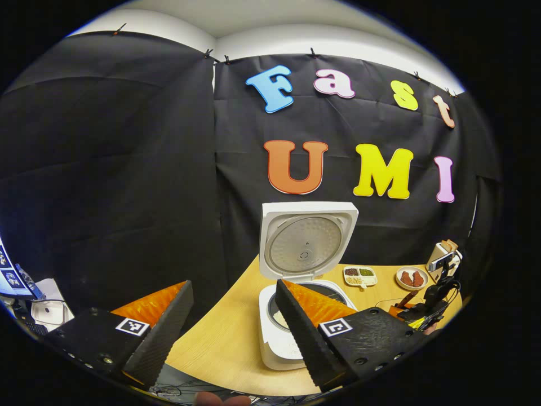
For point (297, 317) and point (181, 128), whose distance to the camera is larger? Answer: Point (181, 128), I'd say.
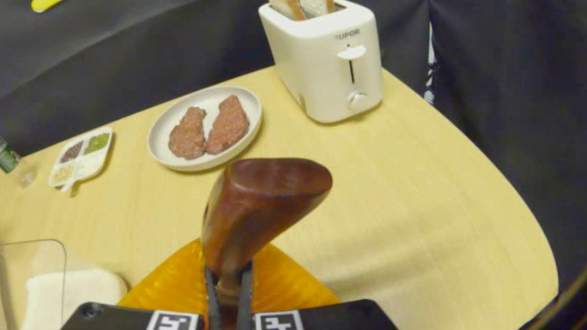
For point (90, 83) and point (377, 289), whose distance to the camera is larger? Answer: Point (90, 83), I'd say.
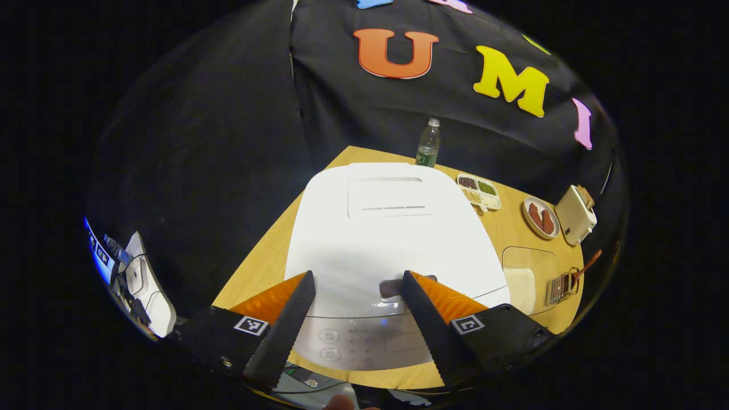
For point (399, 113) and point (501, 188), whose distance to the camera is larger? Answer: Point (399, 113), I'd say.
